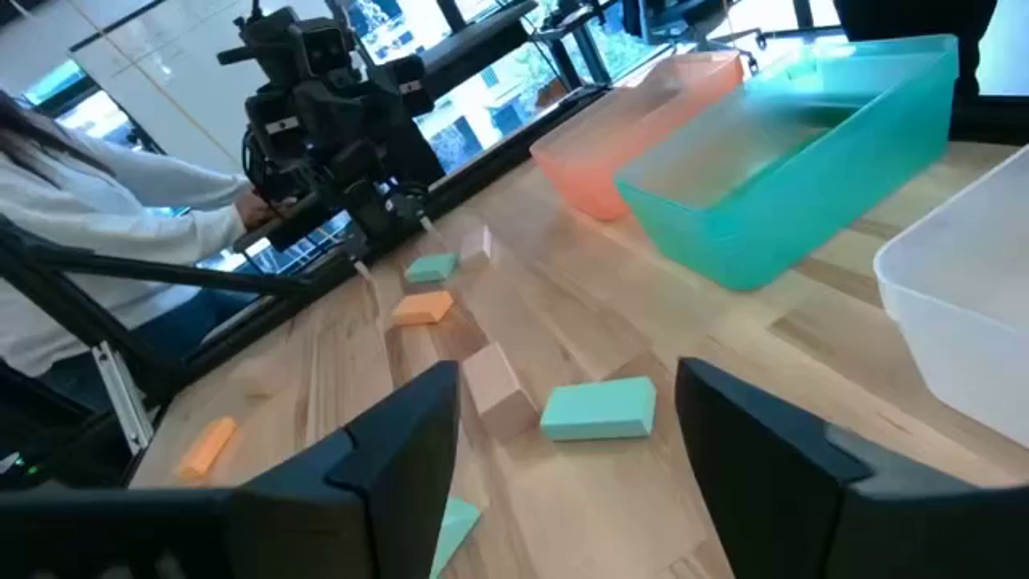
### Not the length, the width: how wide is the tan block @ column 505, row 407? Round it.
approximately 3 centimetres

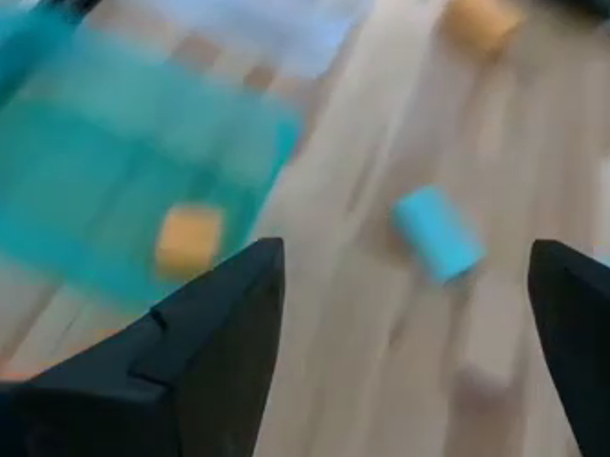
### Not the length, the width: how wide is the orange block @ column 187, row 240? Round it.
approximately 3 centimetres

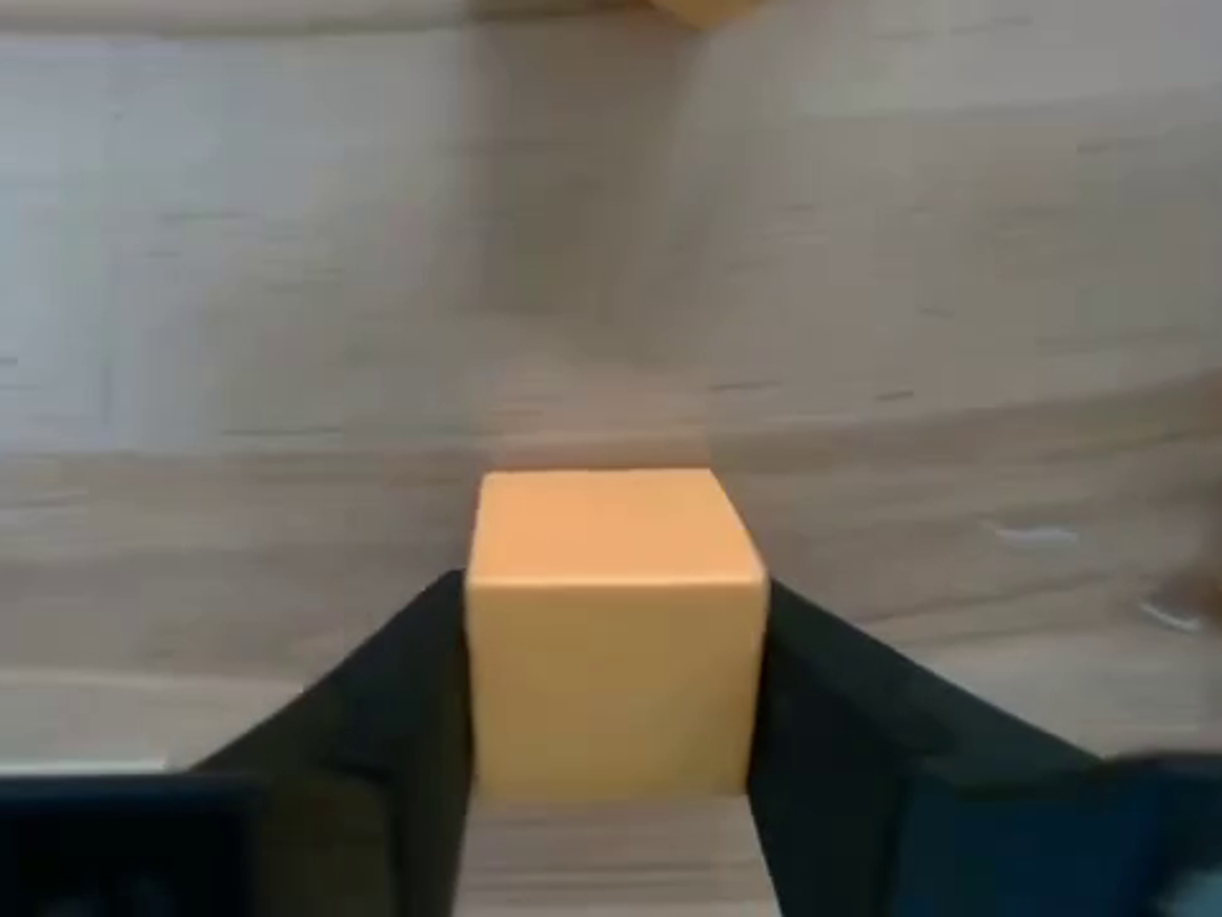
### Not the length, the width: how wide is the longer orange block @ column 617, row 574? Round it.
approximately 3 centimetres

